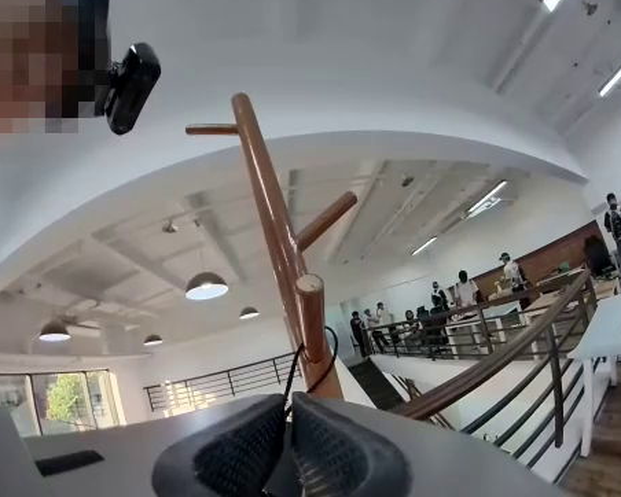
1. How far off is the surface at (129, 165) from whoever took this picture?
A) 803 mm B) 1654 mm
A
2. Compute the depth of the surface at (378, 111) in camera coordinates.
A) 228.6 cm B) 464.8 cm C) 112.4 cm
C
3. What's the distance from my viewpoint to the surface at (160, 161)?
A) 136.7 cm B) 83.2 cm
B
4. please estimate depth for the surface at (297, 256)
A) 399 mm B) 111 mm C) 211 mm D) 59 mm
C
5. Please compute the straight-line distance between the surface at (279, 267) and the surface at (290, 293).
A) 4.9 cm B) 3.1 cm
B
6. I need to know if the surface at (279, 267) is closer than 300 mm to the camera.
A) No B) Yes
B
